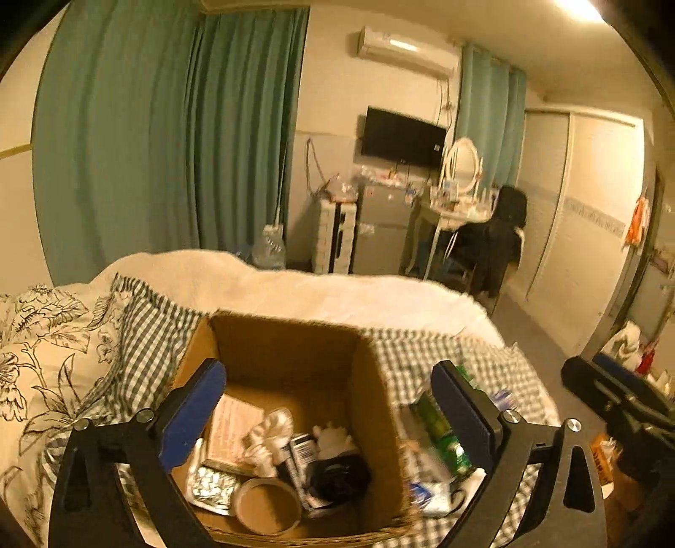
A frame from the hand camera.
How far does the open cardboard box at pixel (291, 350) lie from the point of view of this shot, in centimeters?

36.5

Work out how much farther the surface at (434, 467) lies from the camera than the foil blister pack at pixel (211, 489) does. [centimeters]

8.0

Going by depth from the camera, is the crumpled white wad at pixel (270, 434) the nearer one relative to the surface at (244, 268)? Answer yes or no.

yes

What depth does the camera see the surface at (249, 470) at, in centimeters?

24.3

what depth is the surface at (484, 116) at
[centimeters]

169.4

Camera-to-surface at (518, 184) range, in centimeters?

201.2

